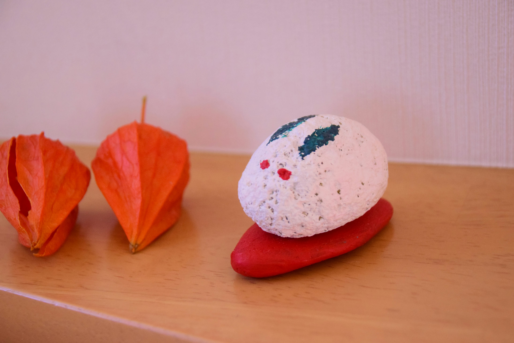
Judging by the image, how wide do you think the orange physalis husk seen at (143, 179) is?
about 0.047 m

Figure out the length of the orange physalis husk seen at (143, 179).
about 0.071 m

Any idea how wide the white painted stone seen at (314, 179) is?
about 0.045 m

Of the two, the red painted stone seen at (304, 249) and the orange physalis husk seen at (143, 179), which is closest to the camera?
the red painted stone

